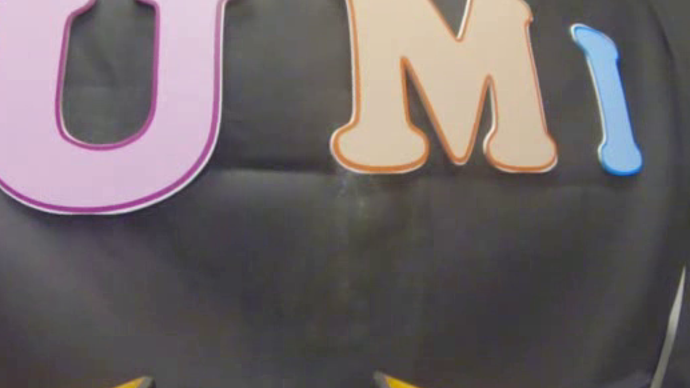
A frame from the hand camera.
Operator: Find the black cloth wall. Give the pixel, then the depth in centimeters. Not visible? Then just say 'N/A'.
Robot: (276, 304), 42 centimeters
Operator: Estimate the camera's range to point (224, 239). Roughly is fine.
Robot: About 41 centimeters.
